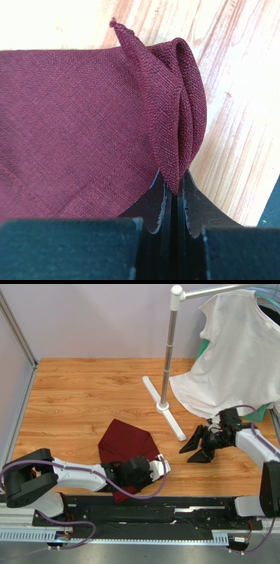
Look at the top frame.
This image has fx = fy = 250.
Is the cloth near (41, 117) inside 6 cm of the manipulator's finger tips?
No.
